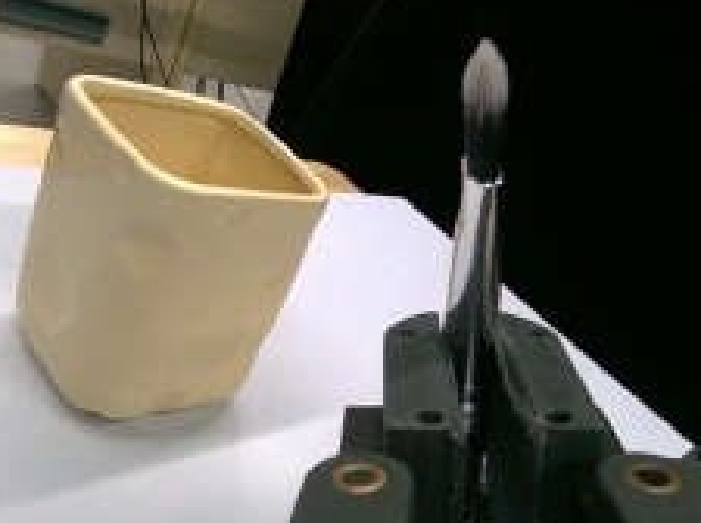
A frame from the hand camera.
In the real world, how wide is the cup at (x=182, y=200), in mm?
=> Approx. 97 mm
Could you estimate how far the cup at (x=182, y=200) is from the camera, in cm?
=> Approx. 21.1 cm
